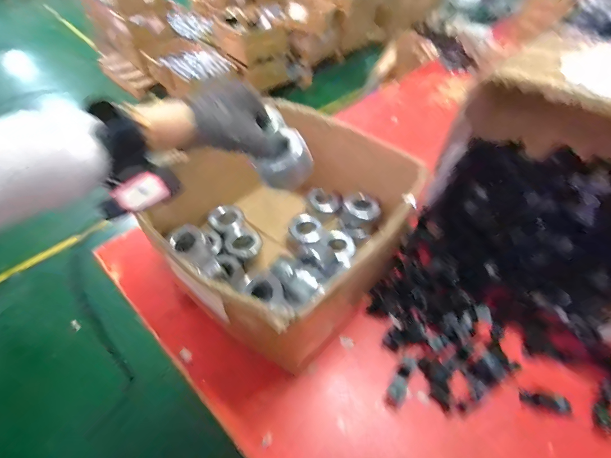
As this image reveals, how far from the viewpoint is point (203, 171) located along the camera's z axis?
568 mm

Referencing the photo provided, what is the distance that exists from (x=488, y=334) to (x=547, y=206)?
244mm

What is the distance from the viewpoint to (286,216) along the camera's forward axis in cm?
63.9

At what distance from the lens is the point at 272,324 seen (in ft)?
1.090

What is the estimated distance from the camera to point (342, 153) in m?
0.605

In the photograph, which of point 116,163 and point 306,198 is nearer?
point 116,163

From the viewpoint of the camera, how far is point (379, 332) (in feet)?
1.656

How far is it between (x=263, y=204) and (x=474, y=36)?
3.078 feet

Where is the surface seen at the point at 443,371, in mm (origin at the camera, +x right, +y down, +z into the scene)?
(192, 198, 464)

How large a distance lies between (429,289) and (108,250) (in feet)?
1.850

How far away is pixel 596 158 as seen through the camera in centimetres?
52.0

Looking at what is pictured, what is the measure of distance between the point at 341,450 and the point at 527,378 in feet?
0.889

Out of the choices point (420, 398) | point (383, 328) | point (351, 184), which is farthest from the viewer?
point (351, 184)

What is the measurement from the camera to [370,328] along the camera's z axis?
20.08 inches

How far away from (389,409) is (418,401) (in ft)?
0.135

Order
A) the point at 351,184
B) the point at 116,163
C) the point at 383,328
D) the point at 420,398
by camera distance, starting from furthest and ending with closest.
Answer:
the point at 351,184 > the point at 383,328 > the point at 420,398 > the point at 116,163

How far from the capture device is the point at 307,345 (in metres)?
0.497

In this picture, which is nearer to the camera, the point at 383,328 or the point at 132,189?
the point at 132,189

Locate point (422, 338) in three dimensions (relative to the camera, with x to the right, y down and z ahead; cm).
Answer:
(17.0, 15.9, 48.8)

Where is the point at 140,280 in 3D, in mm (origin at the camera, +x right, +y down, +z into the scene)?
(-302, 95, 612)

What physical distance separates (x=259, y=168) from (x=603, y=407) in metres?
0.524

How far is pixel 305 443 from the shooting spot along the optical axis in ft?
1.411
